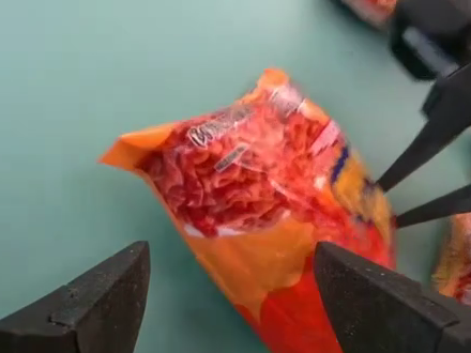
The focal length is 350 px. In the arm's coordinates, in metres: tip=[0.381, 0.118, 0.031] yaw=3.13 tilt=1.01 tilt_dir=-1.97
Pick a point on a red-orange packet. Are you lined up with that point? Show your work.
Red-orange packet: pixel (263, 203)
Spot straight below the gripper: (227, 260)
Offset right in the picture ≈ 0.008 m
Offset up in the picture ≈ 0.018 m
Picture right, in the arm's axes = (cos(yaw), sin(yaw)) = (cos(3.13), sin(3.13)) = (-1.000, 0.012)
Picture up, in the arm's axes = (-sin(yaw), cos(yaw)) = (-0.012, -1.000)
Move = offset right × picture right + offset up × picture up = 0.008 × (-1.000, 0.012) + 0.018 × (-0.012, -1.000) = (-0.008, -0.018) m
New position = tip + move = (0.381, 0.118) + (-0.008, -0.018) = (0.373, 0.100) m
Length of the move = √((-0.008)² + (-0.018)²) = 0.01970 m
Lined up (within 0.02 m)? 0.01970 < 0.02, so yes
